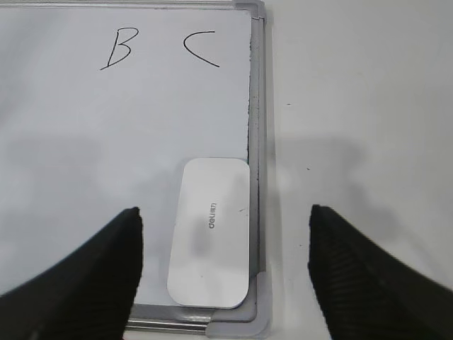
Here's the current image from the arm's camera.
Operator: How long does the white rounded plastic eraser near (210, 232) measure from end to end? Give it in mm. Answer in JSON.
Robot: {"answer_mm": 133}
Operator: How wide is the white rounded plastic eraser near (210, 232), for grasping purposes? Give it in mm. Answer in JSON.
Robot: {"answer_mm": 61}
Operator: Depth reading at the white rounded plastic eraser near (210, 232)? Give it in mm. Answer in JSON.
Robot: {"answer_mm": 280}
